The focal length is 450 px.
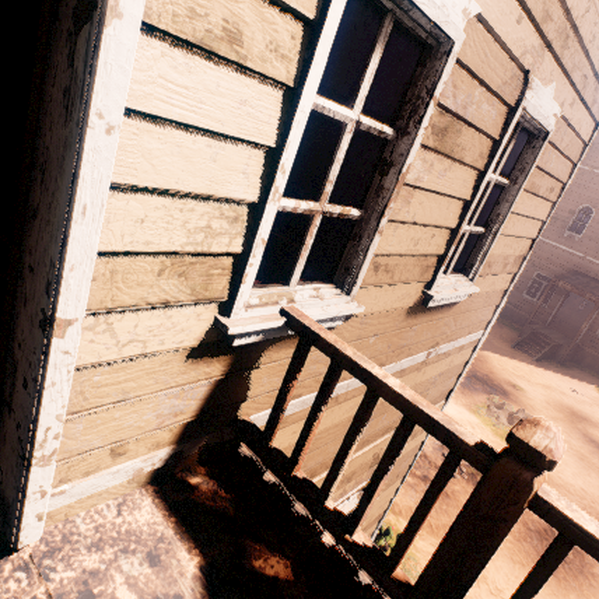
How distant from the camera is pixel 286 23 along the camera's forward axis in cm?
143

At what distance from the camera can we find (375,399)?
1865mm

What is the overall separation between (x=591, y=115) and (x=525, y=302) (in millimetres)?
23048

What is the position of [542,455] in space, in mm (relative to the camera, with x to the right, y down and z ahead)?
(749, 481, 1412)

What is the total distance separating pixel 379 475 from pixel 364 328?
50.1 inches

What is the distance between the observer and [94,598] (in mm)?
1611

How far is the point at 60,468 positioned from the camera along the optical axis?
66.6 inches

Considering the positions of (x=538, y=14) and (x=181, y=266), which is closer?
(x=181, y=266)

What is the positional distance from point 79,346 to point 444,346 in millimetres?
3795

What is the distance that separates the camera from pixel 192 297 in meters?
1.72

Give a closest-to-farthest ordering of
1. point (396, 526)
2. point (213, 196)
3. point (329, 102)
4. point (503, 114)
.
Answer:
point (213, 196), point (329, 102), point (503, 114), point (396, 526)

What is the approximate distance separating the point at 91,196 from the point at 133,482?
4.69 ft

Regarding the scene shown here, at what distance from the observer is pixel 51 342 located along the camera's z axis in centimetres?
126

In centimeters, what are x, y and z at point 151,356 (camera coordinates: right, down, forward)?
(-58, 22, 174)

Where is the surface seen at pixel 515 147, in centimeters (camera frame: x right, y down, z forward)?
(181, -128, 376)

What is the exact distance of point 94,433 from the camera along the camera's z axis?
1714mm

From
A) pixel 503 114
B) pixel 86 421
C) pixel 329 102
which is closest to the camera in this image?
pixel 86 421

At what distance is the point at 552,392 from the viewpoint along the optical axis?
60.8ft

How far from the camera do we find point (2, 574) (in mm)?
1574

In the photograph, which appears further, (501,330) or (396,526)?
(501,330)

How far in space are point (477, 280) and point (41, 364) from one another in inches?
155

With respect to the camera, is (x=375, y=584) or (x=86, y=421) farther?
(x=375, y=584)

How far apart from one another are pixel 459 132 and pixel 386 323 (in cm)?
135
